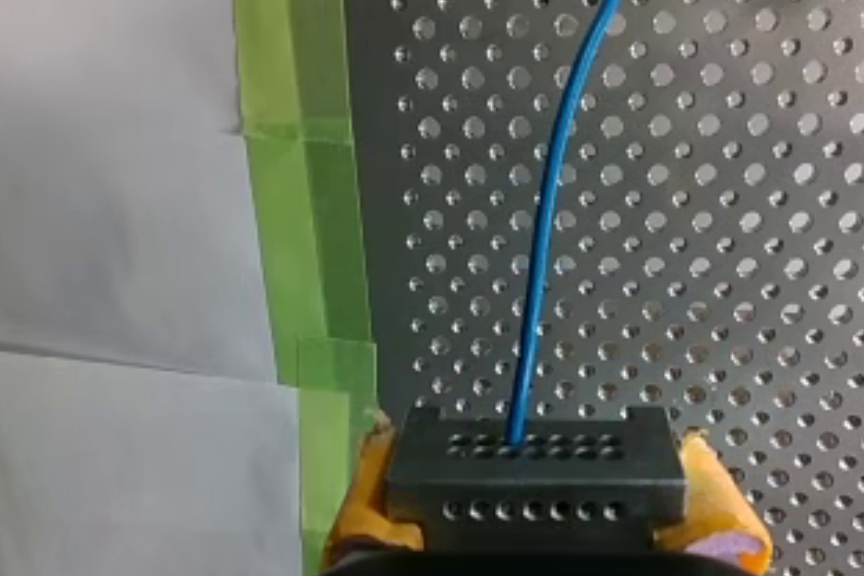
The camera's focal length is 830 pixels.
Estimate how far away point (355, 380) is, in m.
0.409
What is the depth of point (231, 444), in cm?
43.5
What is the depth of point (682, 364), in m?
0.383
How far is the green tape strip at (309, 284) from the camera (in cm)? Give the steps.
Actual span ≈ 4.8 cm
Edges: (268, 288), (364, 279)
Span in pixels = sqrt((364 - 268)^2 + (288 - 279)^2) = 96 px
Depth = focal length * actual span / span in pixels = 830 * 4.8 / 96 = 41.5 cm
